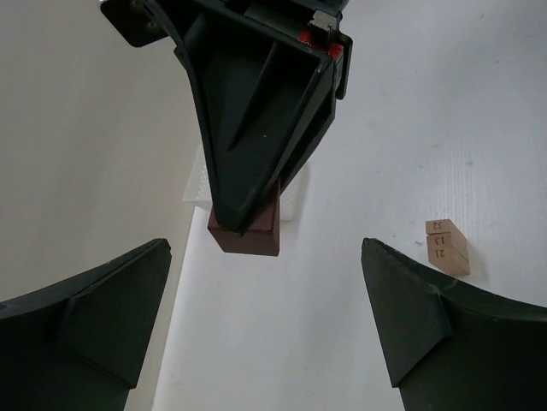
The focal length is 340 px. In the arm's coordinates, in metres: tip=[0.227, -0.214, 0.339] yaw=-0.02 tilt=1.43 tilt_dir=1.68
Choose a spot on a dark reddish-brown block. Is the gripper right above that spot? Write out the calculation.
Dark reddish-brown block: pixel (261, 239)
Going straight down, the gripper lands at: (262, 246)
Error right in the image ≈ -0.001 m
Error up in the image ≈ 0.004 m
Image right, in the arm's axes = (cos(yaw), sin(yaw)) = (cos(-0.02), sin(-0.02)) = (1.000, -0.020)
Image up, in the arm's axes = (-sin(yaw), cos(yaw)) = (0.020, 1.000)
Move = error right * image right + error up * image up = -0.001 * (1.000, -0.020) + 0.004 * (0.020, 1.000) = (-0.001, 0.004) m
Target = tip + move = (0.227, -0.214) + (-0.001, 0.004) = (0.226, -0.210) m
Length of the move = sqrt((-0.001)^2 + 0.004^2) = 0.004 m
Lined up (within 0.02 m)? 0.004 < 0.02, so yes
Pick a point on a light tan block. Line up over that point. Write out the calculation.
Light tan block: pixel (445, 259)
Going straight down, the gripper lands at: (262, 246)
Error right in the image ≈ 0.016 m
Error up in the image ≈ 0.058 m, after correcting for the viewing angle (in raw pixels, the point is below the landing spot)
Image right, in the arm's axes = (cos(yaw), sin(yaw)) = (cos(-0.02), sin(-0.02)) = (1.000, -0.020)
Image up, in the arm's axes = (-sin(yaw), cos(yaw)) = (0.020, 1.000)
Move = error right * image right + error up * image up = 0.016 * (1.000, -0.020) + 0.058 * (0.020, 1.000) = (0.017, 0.058) m
Target = tip + move = (0.227, -0.214) + (0.017, 0.058) = (0.244, -0.156) m
Length of the move = sqrt(0.017^2 + 0.058^2) = 0.060 m
Already lined up (within 0.02 m)? 0.060 >= 0.02, so no
